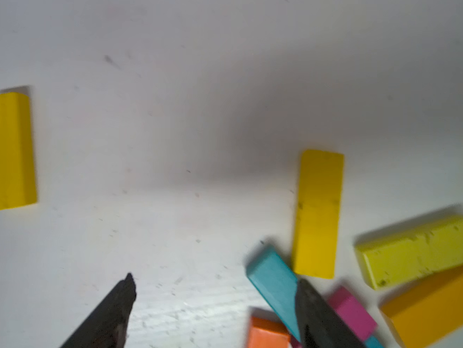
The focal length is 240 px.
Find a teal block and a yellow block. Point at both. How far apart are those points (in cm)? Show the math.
Teal block: pixel (273, 278), depth ≈ 18.0 cm
Yellow block: pixel (319, 186), depth ≈ 18.4 cm
Offset across the image ≈ 7.5 cm
Depth offset = 18.4 − 18.0 = 0.4 cm
Total distance = √(offset across the image² + depth offset²) = √(7.5² + 0.4²) = 7.5 cm
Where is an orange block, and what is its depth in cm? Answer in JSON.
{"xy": [268, 333], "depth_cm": 18.1}
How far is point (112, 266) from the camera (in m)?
0.20
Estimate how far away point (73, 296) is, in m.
0.19
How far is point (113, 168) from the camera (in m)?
0.20
